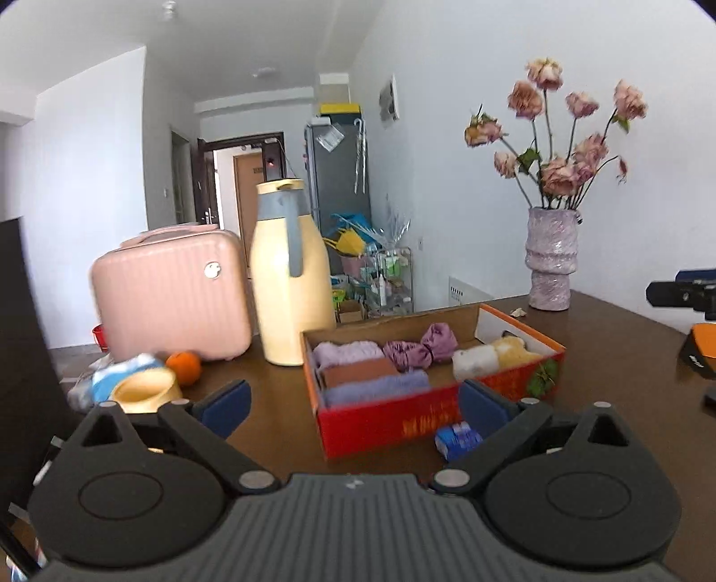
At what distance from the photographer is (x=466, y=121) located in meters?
1.289

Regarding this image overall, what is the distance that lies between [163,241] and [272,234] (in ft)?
0.660

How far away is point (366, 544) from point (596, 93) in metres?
1.011

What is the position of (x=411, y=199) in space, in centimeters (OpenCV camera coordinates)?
(36.4, -65.1, 211.4)

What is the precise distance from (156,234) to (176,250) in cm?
9.7

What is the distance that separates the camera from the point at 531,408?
0.280ft

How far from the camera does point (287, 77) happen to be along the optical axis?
3415 millimetres

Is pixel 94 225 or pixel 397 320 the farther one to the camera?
pixel 94 225

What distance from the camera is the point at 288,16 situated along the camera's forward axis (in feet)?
6.613

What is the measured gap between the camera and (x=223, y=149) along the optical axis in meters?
4.411

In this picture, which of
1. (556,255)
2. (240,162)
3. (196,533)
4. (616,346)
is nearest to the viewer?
(196,533)

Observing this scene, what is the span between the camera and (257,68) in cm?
300.4

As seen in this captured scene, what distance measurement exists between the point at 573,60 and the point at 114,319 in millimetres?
1276

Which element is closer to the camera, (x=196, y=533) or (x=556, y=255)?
(x=196, y=533)

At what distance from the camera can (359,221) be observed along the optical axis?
2740 mm

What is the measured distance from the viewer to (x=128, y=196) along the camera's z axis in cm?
218.6

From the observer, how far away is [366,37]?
2.368 meters

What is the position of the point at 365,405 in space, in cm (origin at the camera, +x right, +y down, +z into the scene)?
(0.9, 10.6, 32.1)

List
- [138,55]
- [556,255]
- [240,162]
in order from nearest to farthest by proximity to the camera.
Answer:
[556,255] → [138,55] → [240,162]

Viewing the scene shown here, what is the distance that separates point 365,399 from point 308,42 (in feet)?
11.294

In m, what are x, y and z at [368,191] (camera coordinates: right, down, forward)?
(0.112, -1.025, 3.105)

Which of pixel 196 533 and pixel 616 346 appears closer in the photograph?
pixel 196 533

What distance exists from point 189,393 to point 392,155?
226.3 centimetres
